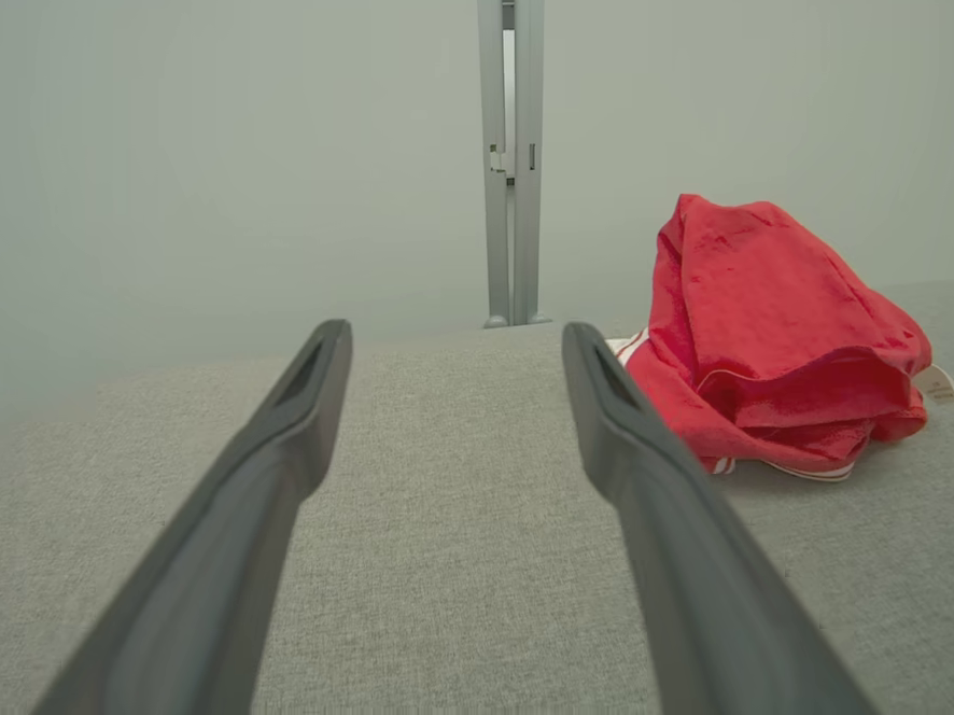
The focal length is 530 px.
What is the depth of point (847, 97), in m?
0.747
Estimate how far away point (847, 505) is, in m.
0.271
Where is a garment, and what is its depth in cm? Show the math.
Position in the image: (772, 361)
Edges: (656, 261), (867, 443)
Span in pixels = √((867 − 656)² + (443 − 261)²) = 279 px
Physical span ≈ 15.2 cm
Depth = focal length × physical span / span in pixels = 530 × 15.2 / 279 = 28.9 cm
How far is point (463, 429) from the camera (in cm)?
35.0
